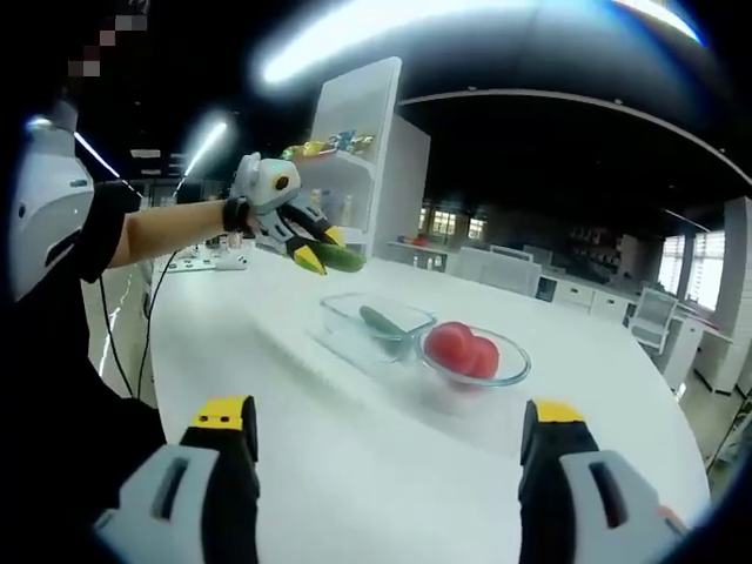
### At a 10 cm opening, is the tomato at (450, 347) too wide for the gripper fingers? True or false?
False.

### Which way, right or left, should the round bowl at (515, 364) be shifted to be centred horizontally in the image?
Left.

